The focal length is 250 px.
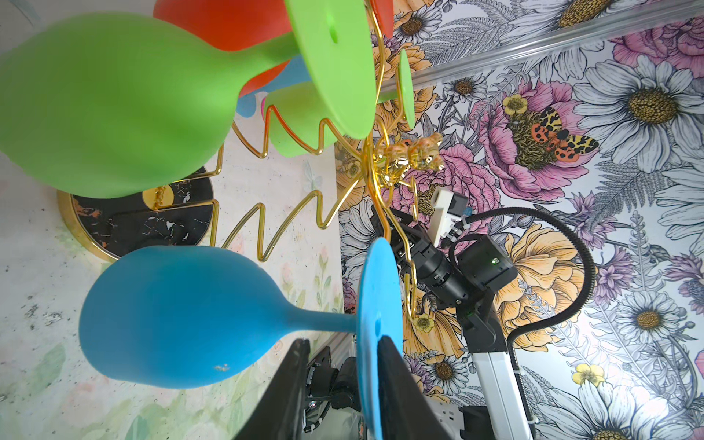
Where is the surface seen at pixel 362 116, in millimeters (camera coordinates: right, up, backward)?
(8, 37, -101)

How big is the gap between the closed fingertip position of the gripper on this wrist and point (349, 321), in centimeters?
2.2

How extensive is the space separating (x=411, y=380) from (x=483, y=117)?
853mm

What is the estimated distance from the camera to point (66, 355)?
0.231 meters

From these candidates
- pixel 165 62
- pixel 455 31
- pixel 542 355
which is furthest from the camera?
pixel 542 355

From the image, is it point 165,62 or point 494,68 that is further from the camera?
point 494,68

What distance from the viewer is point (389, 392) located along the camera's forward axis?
0.245 ft

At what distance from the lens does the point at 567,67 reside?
2.210 ft

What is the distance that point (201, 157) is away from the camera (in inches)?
5.27

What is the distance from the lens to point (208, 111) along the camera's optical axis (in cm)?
11.3

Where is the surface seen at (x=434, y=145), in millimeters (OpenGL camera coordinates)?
(64, 44, -174)

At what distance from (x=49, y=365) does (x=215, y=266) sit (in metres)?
0.229

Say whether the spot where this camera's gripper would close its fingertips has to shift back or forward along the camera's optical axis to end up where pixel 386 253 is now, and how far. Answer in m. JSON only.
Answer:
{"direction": "forward", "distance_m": 0.027}

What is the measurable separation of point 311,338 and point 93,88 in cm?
62.6

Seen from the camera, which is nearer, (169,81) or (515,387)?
(169,81)

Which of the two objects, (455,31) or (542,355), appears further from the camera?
(542,355)

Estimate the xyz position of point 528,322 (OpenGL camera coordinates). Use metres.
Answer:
(0.528, -0.292, -0.702)

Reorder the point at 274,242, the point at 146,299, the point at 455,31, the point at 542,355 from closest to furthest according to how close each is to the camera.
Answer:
the point at 146,299
the point at 274,242
the point at 455,31
the point at 542,355

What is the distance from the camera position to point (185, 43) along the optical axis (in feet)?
0.341

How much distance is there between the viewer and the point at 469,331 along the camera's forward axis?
39.6 cm

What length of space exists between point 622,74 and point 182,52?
3.211ft

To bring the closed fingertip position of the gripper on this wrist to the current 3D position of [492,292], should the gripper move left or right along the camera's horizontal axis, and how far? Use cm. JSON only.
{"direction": "right", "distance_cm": 23.9}

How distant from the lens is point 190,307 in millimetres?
126

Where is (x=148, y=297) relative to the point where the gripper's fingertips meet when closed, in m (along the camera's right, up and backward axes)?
(-0.102, 0.009, -0.036)

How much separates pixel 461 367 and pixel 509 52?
88.3 centimetres

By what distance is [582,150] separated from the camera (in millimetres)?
660

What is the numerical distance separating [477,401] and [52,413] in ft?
3.022
